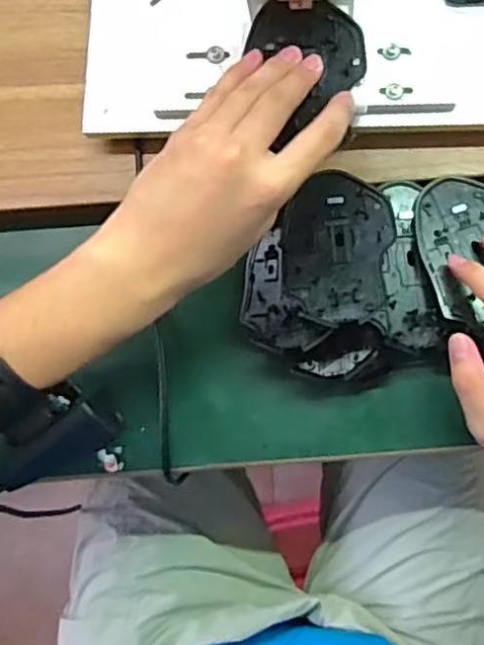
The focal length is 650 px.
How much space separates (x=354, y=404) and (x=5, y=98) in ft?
1.102

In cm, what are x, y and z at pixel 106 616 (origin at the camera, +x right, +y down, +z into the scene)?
(-10.5, 23.6, 57.9)

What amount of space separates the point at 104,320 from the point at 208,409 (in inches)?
5.19

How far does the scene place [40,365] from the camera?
35.9cm

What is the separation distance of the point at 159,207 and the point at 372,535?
0.384 metres

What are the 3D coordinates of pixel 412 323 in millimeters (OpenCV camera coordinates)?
(115, 0, 424)

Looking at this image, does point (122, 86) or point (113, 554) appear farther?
point (113, 554)

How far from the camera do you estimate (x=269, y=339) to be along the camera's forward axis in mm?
428

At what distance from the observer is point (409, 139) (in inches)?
17.31

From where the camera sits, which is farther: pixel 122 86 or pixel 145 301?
pixel 122 86

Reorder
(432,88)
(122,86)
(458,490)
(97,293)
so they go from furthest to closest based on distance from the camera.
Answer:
1. (458,490)
2. (122,86)
3. (432,88)
4. (97,293)

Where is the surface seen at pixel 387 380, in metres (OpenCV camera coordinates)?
(0.104, 0.040, 0.453)

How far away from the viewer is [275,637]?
556 mm

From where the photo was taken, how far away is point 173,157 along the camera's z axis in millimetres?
341

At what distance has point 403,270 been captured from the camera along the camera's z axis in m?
0.430

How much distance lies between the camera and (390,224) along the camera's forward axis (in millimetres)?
419

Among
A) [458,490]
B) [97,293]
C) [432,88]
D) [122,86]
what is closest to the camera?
[97,293]

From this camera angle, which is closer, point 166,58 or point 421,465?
point 166,58

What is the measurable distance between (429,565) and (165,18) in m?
0.483

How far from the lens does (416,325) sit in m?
0.423

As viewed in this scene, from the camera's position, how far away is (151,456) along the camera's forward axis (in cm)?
47.1

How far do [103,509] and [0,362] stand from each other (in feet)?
0.943

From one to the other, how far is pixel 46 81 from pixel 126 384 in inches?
9.09
